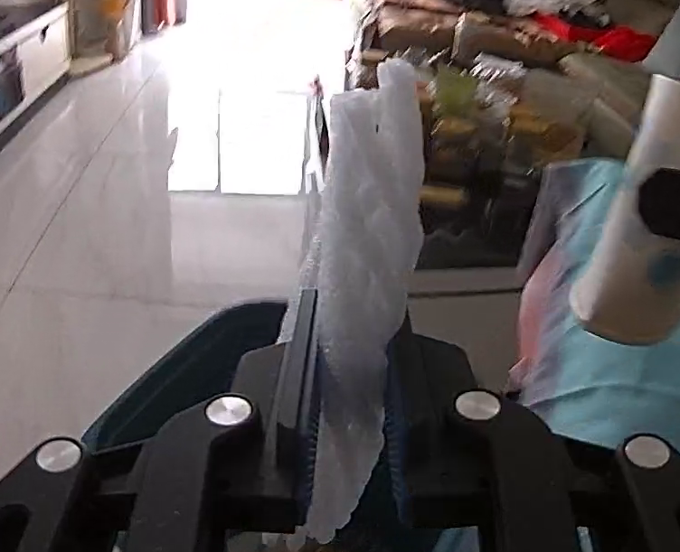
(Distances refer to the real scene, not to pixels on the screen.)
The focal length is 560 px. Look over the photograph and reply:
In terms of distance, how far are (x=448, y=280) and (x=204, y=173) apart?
4.133ft

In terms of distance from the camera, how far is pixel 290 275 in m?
1.513

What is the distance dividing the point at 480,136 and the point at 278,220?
2.645 feet

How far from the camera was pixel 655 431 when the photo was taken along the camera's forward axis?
229mm

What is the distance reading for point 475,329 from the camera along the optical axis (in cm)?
98.1

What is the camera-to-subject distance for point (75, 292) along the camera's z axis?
1.336m

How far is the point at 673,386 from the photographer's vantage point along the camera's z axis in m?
0.251

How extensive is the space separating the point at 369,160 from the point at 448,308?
0.869m

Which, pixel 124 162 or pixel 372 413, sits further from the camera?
pixel 124 162

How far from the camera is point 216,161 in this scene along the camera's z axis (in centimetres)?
199.6

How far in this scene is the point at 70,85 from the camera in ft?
8.183

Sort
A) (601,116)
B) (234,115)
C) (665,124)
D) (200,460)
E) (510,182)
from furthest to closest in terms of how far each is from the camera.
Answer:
(234,115), (601,116), (510,182), (665,124), (200,460)

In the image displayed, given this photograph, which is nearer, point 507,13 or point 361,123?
point 361,123

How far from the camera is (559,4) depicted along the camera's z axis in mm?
2559

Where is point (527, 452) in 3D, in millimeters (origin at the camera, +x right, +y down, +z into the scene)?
(25, 25, 71)

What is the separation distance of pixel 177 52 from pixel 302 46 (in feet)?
2.606

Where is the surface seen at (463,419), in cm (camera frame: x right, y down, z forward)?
(1.8, 2.2, 7.9)
